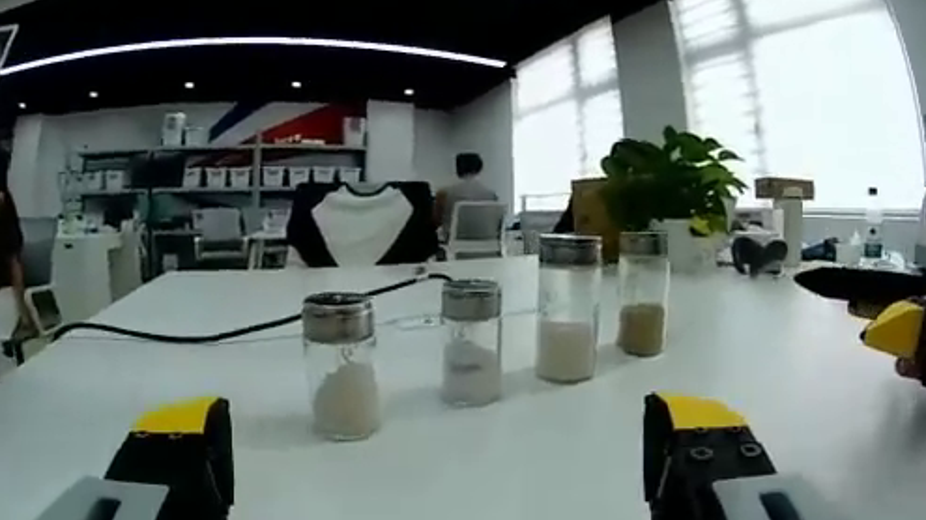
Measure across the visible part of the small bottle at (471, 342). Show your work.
Physical size: about 4.1 cm
Edge pixels: (444, 342), (500, 342)
Size in the image = 500 - 444 = 56 px
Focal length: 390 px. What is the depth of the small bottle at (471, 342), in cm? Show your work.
Distance from the camera = focal length * physical size / size in the image = 390 * 4.1 / 56 = 28.6 cm
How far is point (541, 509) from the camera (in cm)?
15.1
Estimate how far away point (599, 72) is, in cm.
312.9
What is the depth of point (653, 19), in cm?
244.1
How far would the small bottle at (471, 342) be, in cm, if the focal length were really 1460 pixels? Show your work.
Distance from the camera = focal length * physical size / size in the image = 1460 * 4.1 / 56 = 106.9 cm
